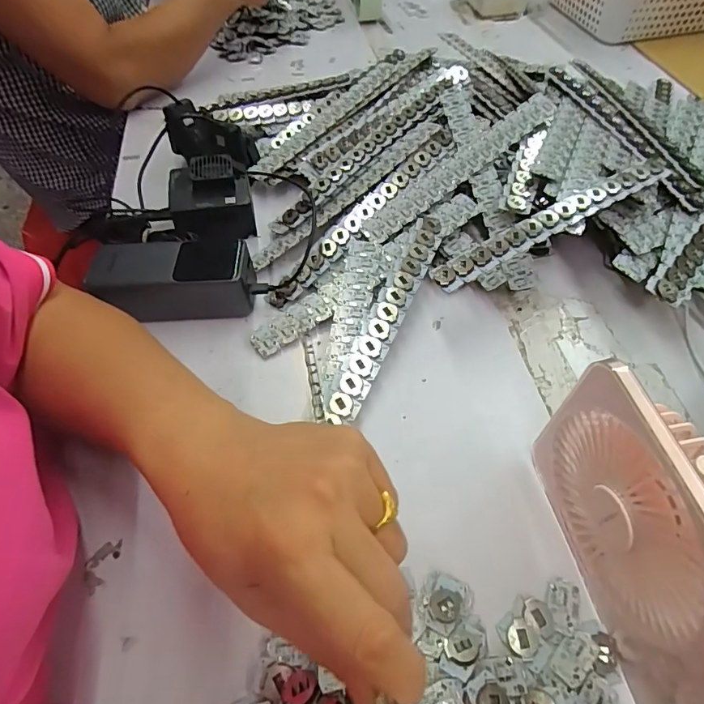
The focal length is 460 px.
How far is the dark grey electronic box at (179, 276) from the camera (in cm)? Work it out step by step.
Edge pixels: (83, 285), (255, 277)
Physical size ≈ 15.3 cm
Size in the image = √((255 - 83)² + (285 - 277)²) = 172 px
Distance = focal length × physical size / size in the image = 460 × 15.3 / 172 = 40.9 cm
